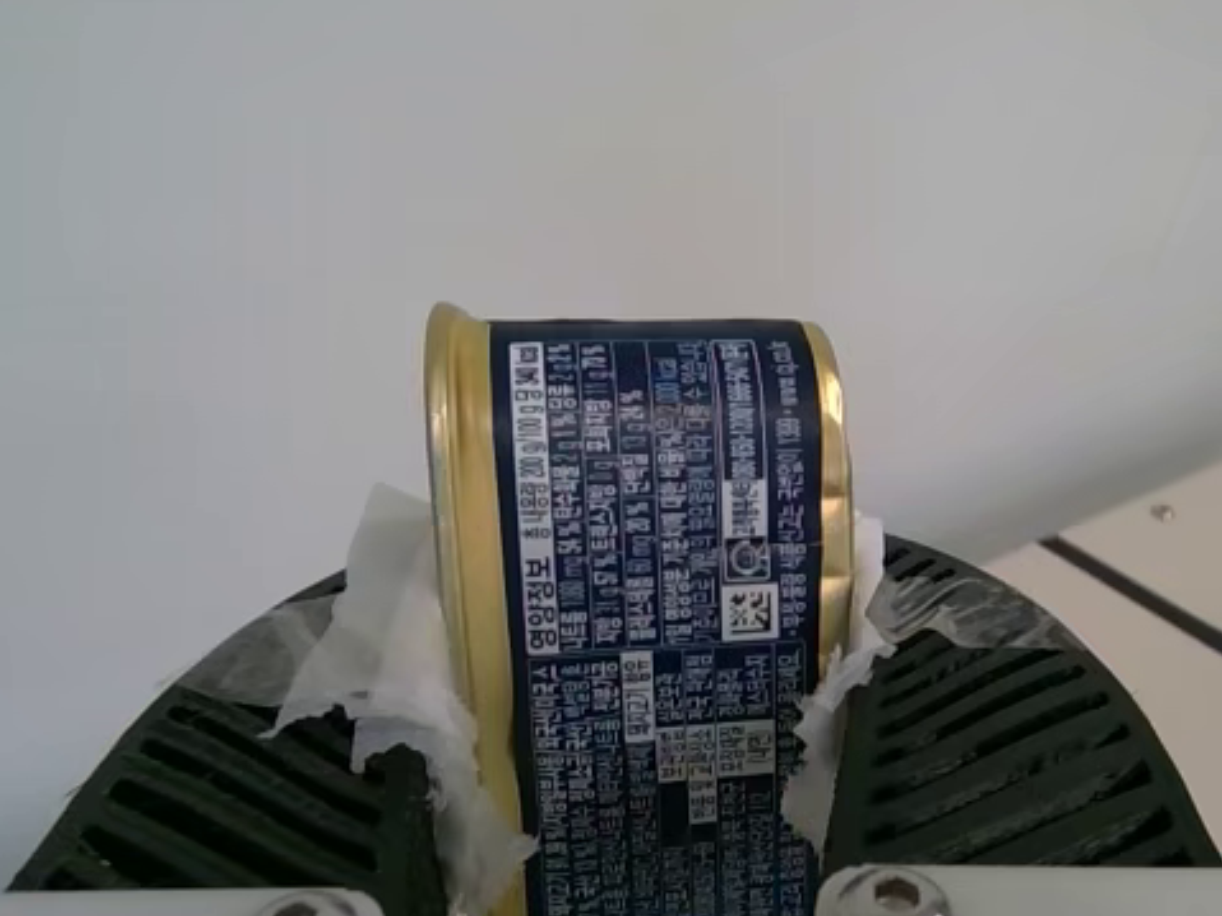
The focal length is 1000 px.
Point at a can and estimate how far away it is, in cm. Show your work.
Location: (669, 654)
Edge pixels: (454, 666), (845, 628)
Size in pixels = sqrt((845 - 454)^2 + (666 - 628)^2) = 393 px
Real size ≈ 4.2 cm
Distance = focal length * real size / size in pixels = 1000 * 4.2 / 393 = 10.7 cm
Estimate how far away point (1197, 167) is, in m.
0.523
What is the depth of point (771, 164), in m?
0.389
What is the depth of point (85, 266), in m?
0.282
